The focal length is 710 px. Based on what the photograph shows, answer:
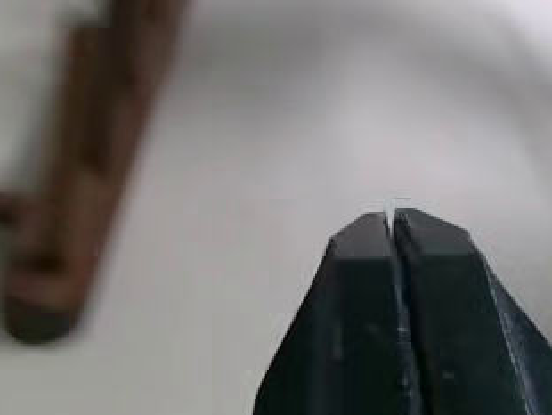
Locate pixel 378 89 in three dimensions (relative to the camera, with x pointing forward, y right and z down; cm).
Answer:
(30.5, 4.5, -5.2)

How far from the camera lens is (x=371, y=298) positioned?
7.2cm

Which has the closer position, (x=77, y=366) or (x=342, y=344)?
(x=342, y=344)

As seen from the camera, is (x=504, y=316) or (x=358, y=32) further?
(x=358, y=32)

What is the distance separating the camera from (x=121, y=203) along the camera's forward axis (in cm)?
22.1

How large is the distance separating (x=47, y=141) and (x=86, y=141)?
2.5cm

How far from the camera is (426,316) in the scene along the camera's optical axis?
0.069m

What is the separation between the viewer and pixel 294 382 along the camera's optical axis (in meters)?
0.067

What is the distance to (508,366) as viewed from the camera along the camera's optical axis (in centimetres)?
6.4

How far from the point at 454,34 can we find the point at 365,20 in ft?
0.174

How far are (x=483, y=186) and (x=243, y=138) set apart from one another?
103 mm

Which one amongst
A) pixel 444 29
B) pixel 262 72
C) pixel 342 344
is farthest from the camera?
pixel 444 29

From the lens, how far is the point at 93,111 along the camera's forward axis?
209 mm

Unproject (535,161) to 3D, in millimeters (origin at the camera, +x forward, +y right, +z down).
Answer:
(309, 117, -21)

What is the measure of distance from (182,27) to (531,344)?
0.806 ft

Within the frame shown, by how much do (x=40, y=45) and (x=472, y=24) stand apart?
22.8 cm

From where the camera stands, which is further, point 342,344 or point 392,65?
point 392,65

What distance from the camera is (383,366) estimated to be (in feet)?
0.211

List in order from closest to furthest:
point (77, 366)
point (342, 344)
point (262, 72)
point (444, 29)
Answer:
1. point (342, 344)
2. point (77, 366)
3. point (262, 72)
4. point (444, 29)

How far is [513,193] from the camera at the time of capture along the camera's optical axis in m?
0.290

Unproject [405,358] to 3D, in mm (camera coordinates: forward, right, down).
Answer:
(65, 12, 14)

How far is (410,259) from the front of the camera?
0.253 ft
